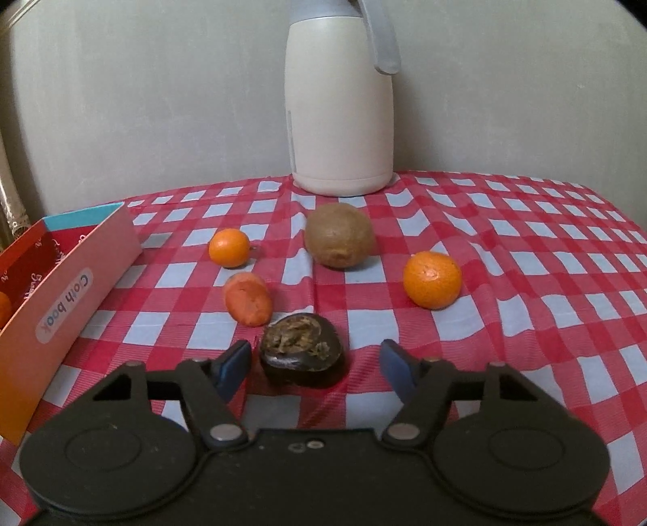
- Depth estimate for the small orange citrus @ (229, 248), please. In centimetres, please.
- 22.2 centimetres
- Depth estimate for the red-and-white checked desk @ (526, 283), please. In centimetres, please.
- 18.9 centimetres
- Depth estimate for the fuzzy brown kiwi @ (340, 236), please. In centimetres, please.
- 20.4 centimetres
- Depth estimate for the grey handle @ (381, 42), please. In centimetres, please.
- 19.8 centimetres
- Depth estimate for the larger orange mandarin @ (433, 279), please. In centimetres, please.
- 16.7 centimetres
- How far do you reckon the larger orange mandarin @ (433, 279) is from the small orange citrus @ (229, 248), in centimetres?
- 14.6 centimetres
